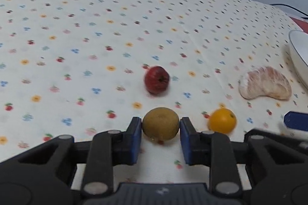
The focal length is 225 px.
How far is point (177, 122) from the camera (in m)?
0.157
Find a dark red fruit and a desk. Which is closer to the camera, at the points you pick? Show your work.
Dark red fruit: pixel (156, 79), depth ~ 20.3 cm
Desk: pixel (73, 36), depth ~ 24.3 cm
Depths: 20.3 < 24.3
Closer to the camera: dark red fruit
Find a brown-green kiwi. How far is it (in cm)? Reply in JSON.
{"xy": [161, 123], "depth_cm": 15.2}
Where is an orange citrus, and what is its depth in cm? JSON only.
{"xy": [222, 120], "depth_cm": 18.7}
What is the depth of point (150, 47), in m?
0.267
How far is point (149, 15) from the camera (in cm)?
32.6
